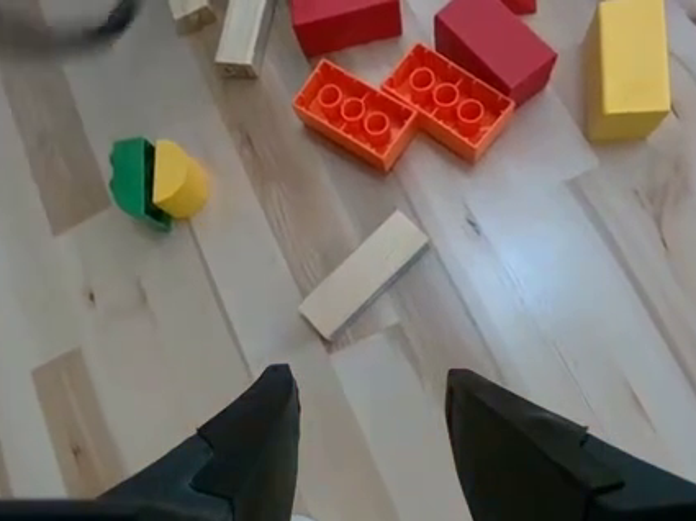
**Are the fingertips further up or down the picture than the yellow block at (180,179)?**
down

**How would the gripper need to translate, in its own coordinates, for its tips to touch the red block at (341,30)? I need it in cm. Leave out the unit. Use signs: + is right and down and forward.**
(-0.3, -9.3, +24.6)

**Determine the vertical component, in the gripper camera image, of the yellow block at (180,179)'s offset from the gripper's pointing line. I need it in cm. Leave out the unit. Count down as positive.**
-1.4

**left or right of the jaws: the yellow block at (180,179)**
left

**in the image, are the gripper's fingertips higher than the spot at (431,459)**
yes

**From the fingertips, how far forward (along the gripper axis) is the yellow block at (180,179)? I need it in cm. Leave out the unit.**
20.8

